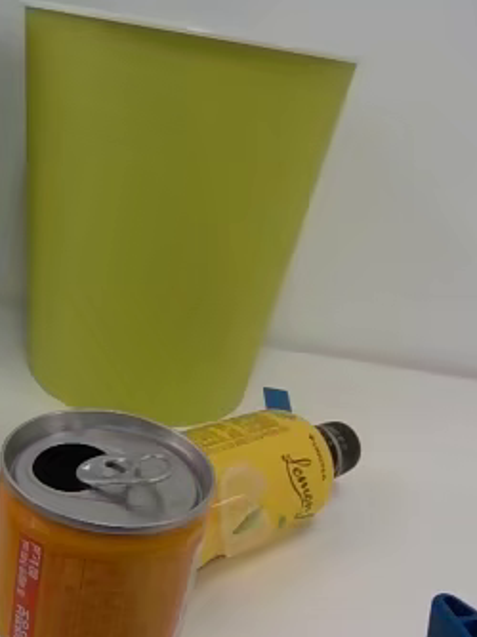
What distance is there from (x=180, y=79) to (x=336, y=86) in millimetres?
92

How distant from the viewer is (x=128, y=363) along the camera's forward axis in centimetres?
45.5

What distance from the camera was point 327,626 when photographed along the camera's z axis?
33.3 cm

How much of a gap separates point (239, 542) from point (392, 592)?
91mm

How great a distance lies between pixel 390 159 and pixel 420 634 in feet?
1.209

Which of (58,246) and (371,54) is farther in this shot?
(371,54)

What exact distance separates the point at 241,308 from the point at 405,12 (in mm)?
252

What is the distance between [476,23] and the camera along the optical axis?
56.6 cm

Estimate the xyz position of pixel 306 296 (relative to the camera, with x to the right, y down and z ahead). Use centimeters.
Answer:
(5.5, -1.6, 63.6)

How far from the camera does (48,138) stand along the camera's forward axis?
42.1 centimetres

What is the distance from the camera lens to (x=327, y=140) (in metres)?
0.451

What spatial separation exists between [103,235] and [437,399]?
32.1 centimetres

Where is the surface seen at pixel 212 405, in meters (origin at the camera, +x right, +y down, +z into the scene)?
(-0.017, 0.058, 0.494)

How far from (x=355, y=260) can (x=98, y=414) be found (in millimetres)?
454

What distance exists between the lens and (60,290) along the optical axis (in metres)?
0.451

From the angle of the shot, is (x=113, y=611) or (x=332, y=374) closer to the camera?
(x=113, y=611)

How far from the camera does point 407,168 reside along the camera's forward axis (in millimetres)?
602

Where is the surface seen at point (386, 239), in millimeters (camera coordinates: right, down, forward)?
(116, -61, 623)

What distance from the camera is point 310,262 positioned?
24.59 inches

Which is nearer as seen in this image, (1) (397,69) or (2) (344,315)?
(1) (397,69)

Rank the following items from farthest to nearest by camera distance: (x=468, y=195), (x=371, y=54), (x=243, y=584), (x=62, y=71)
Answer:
(x=468, y=195), (x=371, y=54), (x=62, y=71), (x=243, y=584)

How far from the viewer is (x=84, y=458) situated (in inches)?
7.13

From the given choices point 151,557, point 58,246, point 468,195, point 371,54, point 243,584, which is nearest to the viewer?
point 151,557
